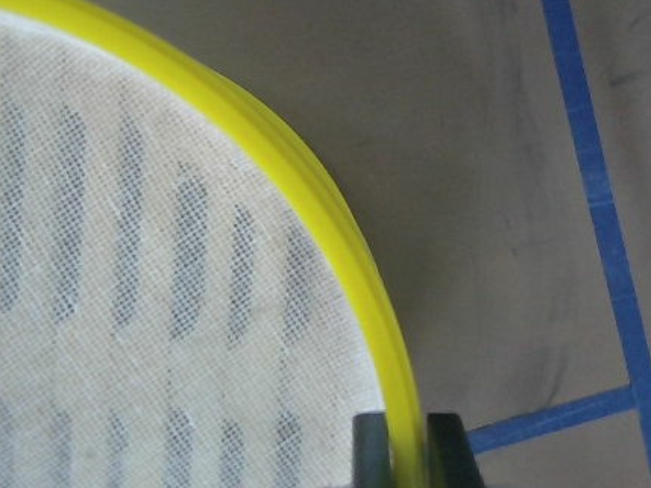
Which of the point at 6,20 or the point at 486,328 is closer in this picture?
the point at 6,20

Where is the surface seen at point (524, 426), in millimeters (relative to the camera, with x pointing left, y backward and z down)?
(-76, -271, 70)

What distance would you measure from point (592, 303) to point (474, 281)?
0.153 ft

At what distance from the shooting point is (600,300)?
0.864 ft

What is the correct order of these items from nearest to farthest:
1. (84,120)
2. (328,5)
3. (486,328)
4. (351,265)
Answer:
1. (351,265)
2. (84,120)
3. (328,5)
4. (486,328)

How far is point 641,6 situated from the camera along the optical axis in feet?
0.803

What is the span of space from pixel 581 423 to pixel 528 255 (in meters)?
0.070

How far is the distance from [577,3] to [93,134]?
0.178 metres

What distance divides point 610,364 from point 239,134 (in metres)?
0.196

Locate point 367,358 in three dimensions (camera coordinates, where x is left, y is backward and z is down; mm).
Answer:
(-9, -155, 25)

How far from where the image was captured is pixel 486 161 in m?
0.254

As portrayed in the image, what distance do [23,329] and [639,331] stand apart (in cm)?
21.4

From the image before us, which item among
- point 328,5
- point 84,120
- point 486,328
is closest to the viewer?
point 84,120

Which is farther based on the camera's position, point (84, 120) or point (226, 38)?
point (226, 38)

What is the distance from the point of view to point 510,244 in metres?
0.259

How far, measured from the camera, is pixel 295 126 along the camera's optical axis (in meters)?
0.251

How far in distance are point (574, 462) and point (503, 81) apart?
150 millimetres

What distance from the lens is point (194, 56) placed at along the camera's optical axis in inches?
9.69

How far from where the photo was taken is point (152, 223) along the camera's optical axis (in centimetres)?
16.2

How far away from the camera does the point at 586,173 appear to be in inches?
10.04

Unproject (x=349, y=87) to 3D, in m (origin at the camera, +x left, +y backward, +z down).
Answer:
(-0.009, -0.248, -0.056)

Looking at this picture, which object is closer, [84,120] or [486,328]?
[84,120]

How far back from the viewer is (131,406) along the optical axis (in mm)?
172
